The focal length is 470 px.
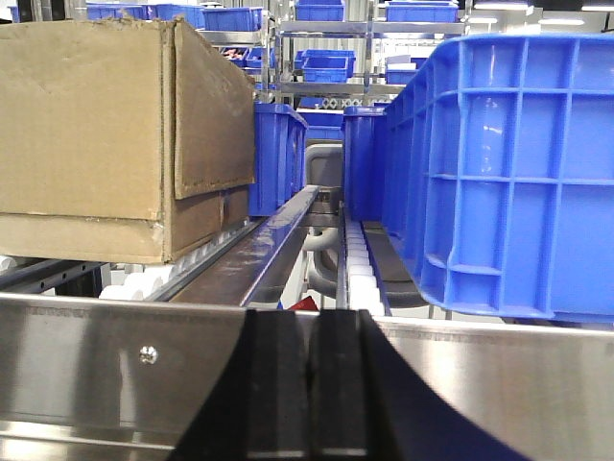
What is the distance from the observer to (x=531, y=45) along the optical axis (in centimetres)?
26.8

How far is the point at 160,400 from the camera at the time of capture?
237 millimetres

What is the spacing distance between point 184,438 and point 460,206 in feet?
0.82

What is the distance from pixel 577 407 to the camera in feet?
0.72

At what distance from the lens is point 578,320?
11.13 inches

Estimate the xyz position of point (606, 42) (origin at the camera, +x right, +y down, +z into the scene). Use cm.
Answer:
(16.7, -9.6, 26.3)

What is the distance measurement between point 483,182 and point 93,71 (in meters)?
0.31

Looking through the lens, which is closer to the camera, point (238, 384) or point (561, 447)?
point (238, 384)

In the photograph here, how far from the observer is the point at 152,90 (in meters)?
0.38

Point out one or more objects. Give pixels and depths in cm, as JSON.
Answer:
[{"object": "shallow box", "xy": [85, 237], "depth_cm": 39.7}, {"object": "large blue bin", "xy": [508, 174], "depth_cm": 27.8}, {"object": "tall box", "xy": [85, 115], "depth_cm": 38.3}]

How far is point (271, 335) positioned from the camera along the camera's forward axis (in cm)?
9.8

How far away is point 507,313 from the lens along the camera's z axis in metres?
0.28

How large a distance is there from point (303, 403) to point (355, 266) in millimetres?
359

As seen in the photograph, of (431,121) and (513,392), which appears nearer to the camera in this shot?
(513,392)

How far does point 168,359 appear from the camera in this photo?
23.9cm

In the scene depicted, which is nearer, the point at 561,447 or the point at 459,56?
the point at 561,447

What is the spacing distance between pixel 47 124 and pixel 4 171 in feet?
0.18

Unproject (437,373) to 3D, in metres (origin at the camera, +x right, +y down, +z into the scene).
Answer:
(0.063, 0.075, 0.226)
